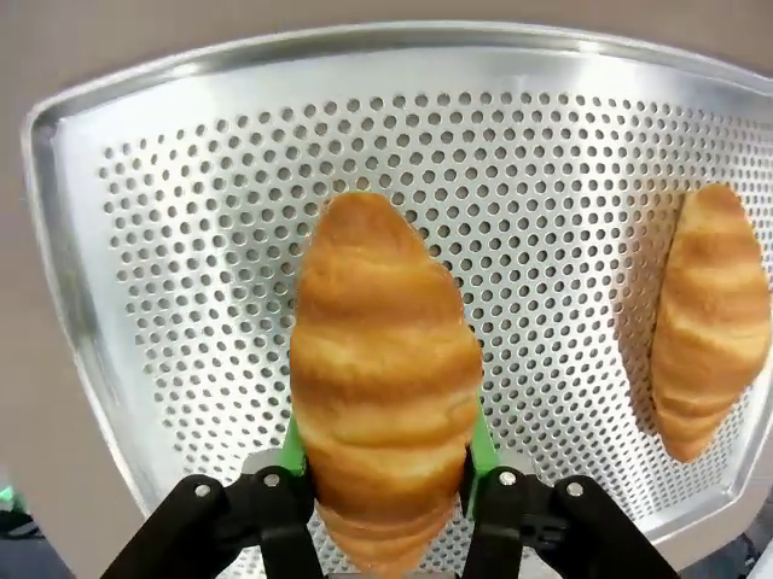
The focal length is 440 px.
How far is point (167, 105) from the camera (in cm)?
13.6
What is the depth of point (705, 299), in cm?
14.8
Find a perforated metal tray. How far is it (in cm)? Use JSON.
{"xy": [540, 151], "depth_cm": 15.8}
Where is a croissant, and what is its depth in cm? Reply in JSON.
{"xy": [388, 367], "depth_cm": 10.9}
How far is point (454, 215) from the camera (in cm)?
16.3
